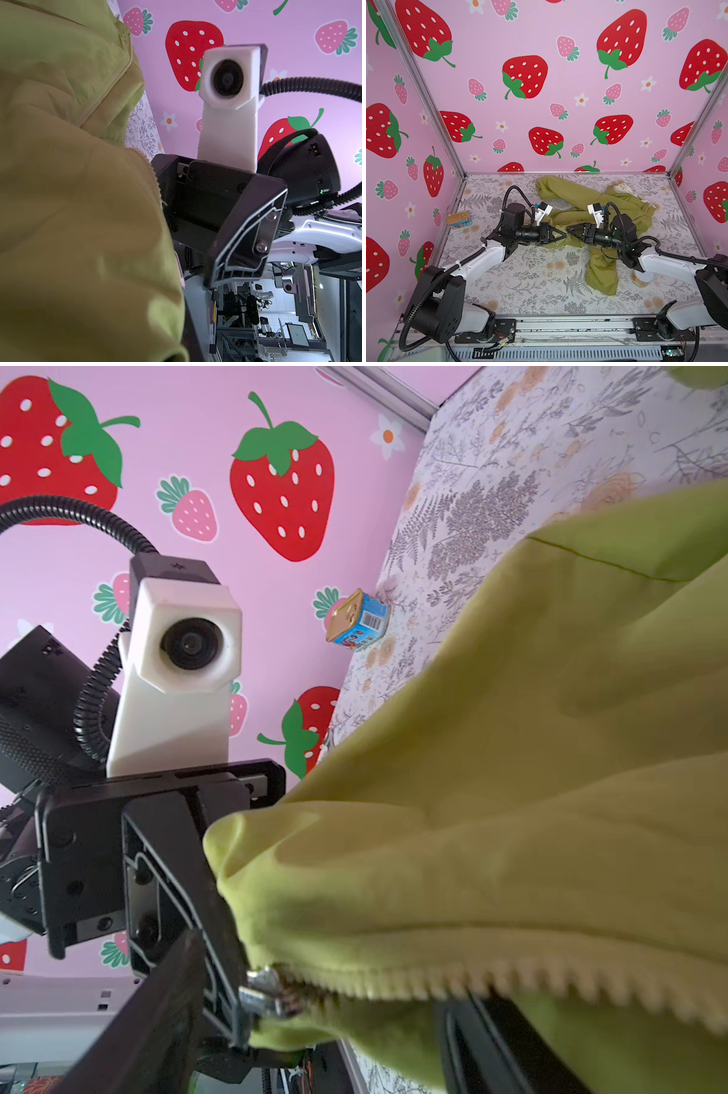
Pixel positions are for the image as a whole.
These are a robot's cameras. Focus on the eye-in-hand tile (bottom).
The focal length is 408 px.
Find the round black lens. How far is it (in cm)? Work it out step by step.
Pixel: (191, 643)
Opposite edges: (170, 661), (216, 625)
Apparent size = sqrt((216 - 170)^2 + (661 - 625)^2) = 58 px
Actual size ≈ 2.0 cm
Depth = focal length * actual size / apparent size = 408 * 2.0 / 58 = 14.1 cm
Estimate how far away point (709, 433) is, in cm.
23.8
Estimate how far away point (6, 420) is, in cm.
53.0
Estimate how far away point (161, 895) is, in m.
0.14
